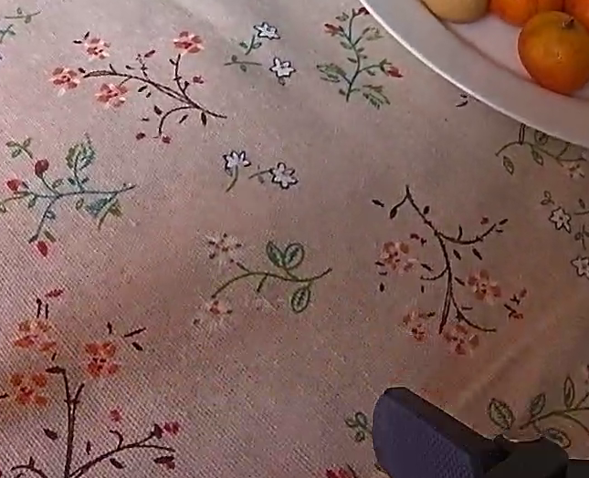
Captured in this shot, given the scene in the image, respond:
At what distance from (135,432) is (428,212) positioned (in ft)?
0.368

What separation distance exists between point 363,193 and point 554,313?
0.072 meters

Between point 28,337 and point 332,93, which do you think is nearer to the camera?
point 28,337

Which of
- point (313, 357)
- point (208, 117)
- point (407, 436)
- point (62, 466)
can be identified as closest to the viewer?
point (407, 436)

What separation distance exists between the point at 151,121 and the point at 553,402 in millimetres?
151

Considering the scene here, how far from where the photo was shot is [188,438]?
0.163 metres

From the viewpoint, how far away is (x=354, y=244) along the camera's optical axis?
20.2 cm

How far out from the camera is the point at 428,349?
0.189 meters

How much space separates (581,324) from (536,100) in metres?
0.081

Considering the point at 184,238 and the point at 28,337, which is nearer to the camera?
the point at 28,337

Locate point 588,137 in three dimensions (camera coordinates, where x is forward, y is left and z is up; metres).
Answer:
(0.225, -0.106, 0.035)

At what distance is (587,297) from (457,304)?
1.91 inches

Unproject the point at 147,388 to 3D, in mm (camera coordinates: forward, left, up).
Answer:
(167, 37, -38)

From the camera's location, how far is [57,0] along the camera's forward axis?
235 mm

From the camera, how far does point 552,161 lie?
23.6 cm

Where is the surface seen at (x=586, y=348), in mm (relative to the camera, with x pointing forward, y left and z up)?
(197, -92, -33)

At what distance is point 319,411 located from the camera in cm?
17.3

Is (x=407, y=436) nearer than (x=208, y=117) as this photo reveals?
Yes

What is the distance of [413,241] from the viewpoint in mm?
207

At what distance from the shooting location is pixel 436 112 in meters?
0.237

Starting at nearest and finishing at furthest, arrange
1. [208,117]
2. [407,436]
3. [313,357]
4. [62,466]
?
[407,436]
[62,466]
[313,357]
[208,117]

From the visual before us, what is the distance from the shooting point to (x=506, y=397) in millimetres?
184

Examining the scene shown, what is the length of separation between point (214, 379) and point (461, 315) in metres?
0.076
